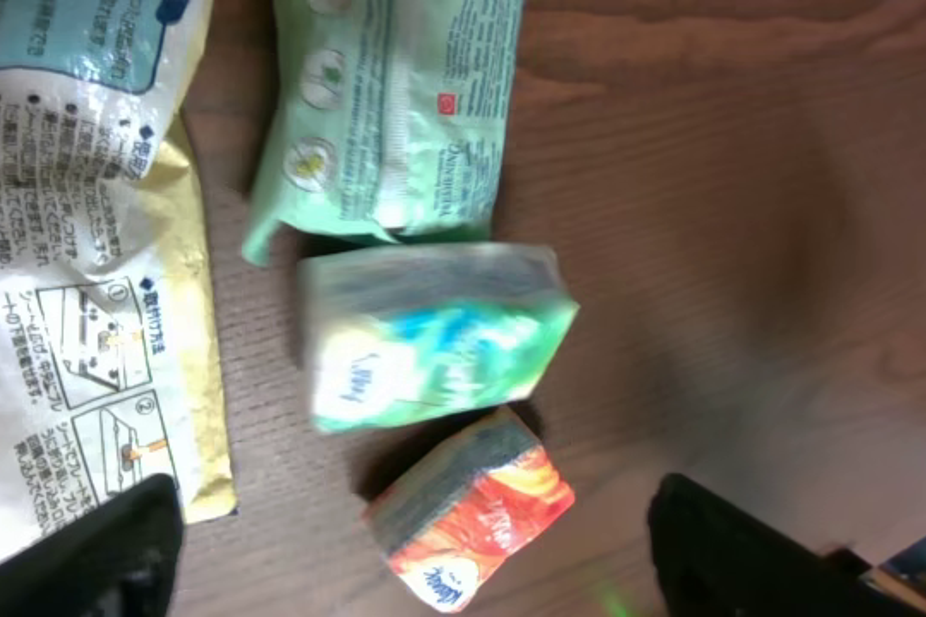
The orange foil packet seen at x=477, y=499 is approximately 4.6 centimetres in width.
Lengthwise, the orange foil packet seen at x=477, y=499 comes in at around 6.7 centimetres.
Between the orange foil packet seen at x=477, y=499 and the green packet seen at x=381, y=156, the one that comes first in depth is the green packet.
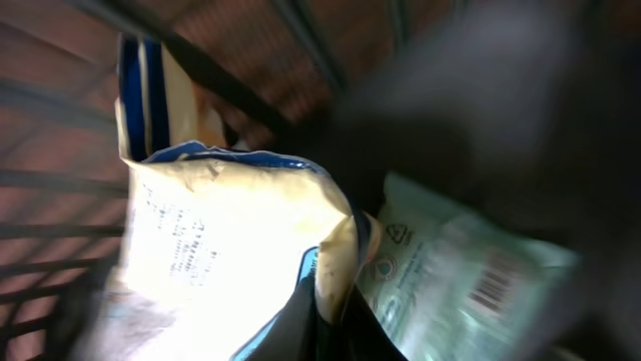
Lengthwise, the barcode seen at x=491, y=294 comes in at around 2.6 centimetres.
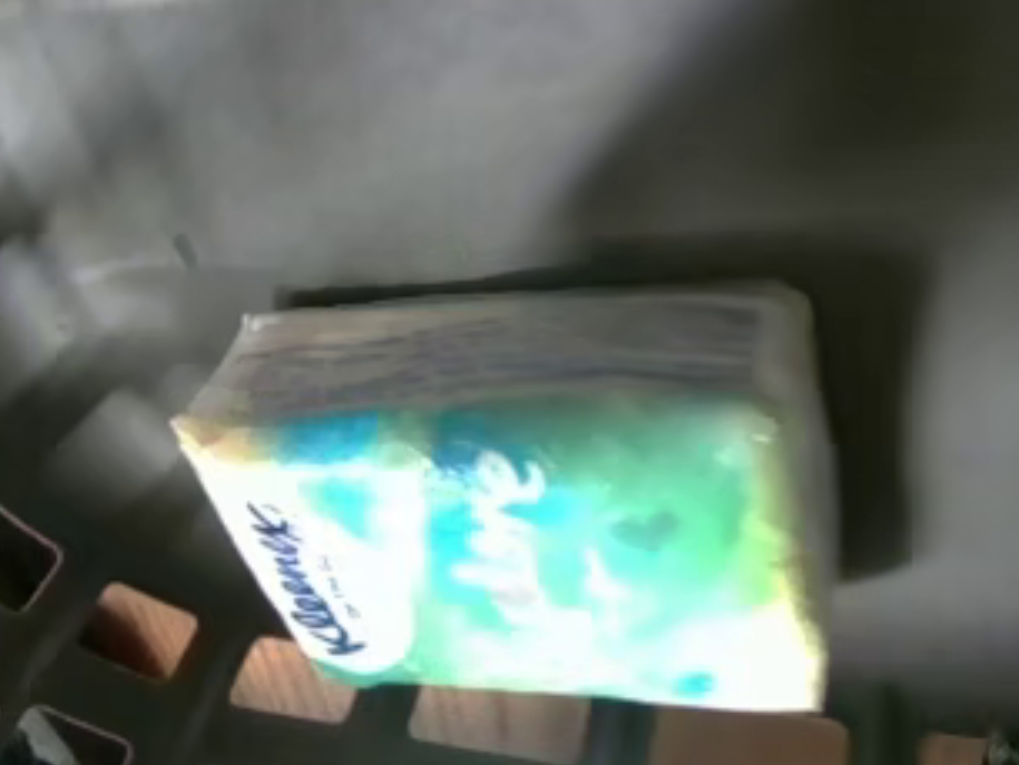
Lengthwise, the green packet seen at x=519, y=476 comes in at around 7.4 centimetres.
